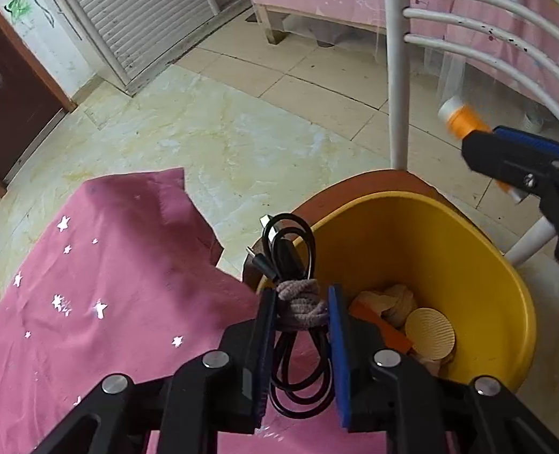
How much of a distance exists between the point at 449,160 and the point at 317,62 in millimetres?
781

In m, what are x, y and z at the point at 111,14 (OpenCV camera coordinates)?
(-0.913, -1.106, 1.310)

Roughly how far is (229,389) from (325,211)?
49.0cm

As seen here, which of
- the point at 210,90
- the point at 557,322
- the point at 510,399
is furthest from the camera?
the point at 210,90

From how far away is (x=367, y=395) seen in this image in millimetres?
72

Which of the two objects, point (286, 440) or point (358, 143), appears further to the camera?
point (358, 143)

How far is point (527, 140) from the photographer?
0.111 m

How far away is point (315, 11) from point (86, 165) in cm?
138.0

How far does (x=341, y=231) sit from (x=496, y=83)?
1160 mm

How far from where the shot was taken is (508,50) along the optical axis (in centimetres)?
69.6

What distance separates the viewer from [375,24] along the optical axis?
1.033 meters

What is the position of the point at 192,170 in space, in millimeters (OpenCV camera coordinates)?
(-351, -225, 1286)

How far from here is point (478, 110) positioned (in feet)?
3.304

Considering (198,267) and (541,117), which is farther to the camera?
(541,117)

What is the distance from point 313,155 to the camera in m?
1.153

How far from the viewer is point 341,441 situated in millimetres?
125

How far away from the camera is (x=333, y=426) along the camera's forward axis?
0.131m

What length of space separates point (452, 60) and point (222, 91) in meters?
1.034

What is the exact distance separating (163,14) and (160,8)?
4.5cm

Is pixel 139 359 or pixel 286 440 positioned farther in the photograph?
pixel 139 359

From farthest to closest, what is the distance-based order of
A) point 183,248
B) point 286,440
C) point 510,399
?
point 183,248 → point 286,440 → point 510,399

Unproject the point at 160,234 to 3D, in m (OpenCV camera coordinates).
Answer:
(-0.093, 0.006, 0.245)

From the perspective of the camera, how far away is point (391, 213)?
312 millimetres
